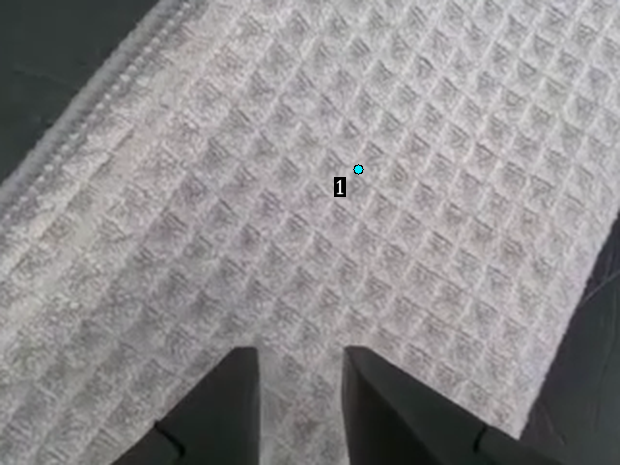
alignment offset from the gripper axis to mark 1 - Right by 0.4 in; up by 1.3 in
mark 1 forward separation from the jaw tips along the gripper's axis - 0.9 in
